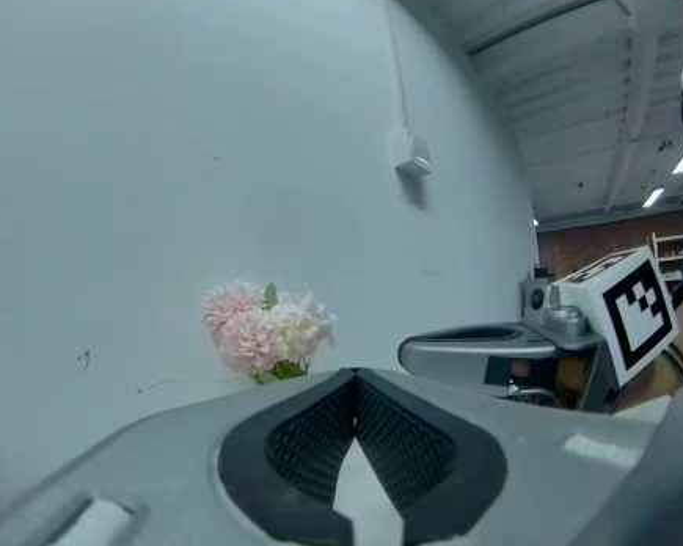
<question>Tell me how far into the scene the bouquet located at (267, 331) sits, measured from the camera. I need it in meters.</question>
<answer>~0.153 metres</answer>
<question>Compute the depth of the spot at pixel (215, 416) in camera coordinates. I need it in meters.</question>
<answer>~0.070 metres</answer>
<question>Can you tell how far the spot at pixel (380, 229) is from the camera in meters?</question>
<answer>~0.406 metres</answer>
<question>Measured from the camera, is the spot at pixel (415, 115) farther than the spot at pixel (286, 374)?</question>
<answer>yes</answer>
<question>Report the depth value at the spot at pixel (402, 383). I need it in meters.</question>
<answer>~0.095 metres</answer>
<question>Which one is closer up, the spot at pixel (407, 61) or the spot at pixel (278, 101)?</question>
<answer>the spot at pixel (278, 101)</answer>
